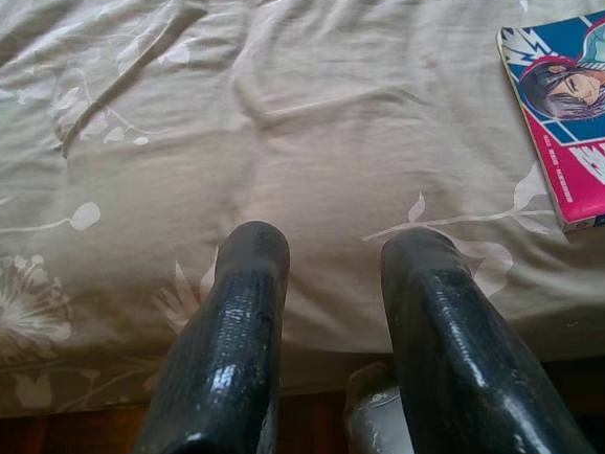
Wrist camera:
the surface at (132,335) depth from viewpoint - 277mm
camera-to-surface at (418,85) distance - 309mm
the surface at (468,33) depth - 324mm
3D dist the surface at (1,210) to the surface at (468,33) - 367mm
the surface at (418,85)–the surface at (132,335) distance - 266mm
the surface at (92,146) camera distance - 309mm
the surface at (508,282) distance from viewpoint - 263mm
